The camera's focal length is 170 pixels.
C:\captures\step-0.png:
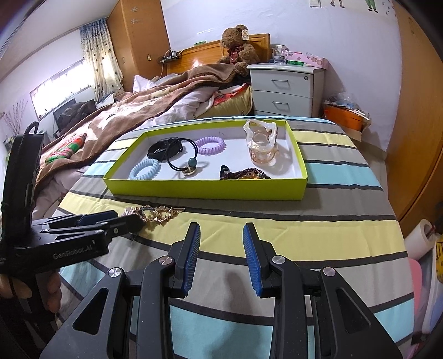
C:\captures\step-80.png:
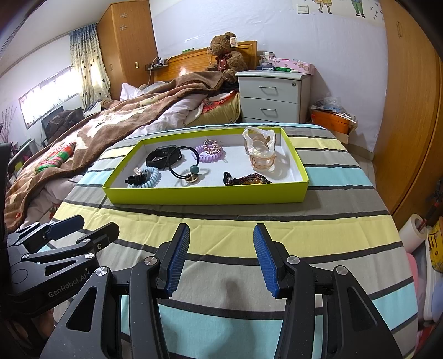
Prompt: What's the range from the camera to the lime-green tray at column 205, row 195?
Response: 189 millimetres

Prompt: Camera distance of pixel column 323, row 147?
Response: 274 millimetres

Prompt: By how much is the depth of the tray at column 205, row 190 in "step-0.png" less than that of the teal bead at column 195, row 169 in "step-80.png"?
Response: 49 millimetres

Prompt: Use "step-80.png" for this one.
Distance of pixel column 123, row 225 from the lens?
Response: 192 millimetres

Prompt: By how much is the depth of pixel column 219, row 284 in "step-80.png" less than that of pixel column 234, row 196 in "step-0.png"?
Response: 53 millimetres

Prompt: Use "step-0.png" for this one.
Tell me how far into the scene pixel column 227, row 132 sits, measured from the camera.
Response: 289 millimetres

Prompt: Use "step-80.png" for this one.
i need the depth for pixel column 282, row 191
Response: 177 millimetres

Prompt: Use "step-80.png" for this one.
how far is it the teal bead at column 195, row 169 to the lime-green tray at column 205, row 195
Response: 60 millimetres

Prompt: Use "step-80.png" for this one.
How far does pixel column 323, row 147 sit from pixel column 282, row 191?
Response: 178 millimetres

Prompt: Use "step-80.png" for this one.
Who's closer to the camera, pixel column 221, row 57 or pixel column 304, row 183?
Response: Pixel column 304, row 183

